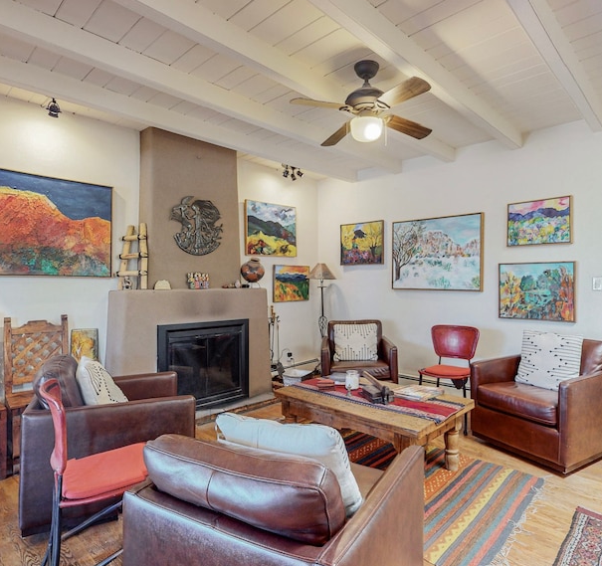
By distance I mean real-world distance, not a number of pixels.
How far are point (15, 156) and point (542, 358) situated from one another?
4536mm

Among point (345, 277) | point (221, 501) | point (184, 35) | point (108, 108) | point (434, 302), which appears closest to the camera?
point (221, 501)

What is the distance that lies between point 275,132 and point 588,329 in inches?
131

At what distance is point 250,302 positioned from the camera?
14.7 ft

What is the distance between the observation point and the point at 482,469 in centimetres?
285

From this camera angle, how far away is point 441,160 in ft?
14.9

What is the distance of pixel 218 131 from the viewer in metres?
3.74

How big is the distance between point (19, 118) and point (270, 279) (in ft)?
9.91

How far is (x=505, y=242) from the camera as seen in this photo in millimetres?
4115

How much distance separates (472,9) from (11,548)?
3.58 metres

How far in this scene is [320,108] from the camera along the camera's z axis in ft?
11.0

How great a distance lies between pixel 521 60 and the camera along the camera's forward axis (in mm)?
2642

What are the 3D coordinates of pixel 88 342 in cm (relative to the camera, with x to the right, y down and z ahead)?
(-190, 53, 362)

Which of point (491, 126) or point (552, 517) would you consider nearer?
point (552, 517)

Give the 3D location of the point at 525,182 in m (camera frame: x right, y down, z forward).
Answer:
(2.19, -0.98, 4.00)

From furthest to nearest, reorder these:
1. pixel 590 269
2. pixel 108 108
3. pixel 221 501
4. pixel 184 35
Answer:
1. pixel 590 269
2. pixel 108 108
3. pixel 184 35
4. pixel 221 501

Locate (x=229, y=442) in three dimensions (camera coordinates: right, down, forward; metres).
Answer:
(-0.25, 0.55, 1.40)

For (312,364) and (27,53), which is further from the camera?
(312,364)

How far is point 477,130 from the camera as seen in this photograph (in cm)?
393

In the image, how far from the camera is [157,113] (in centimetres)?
331

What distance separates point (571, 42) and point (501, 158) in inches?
70.0

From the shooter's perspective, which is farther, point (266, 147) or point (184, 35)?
point (266, 147)

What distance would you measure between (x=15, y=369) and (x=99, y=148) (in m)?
2.02
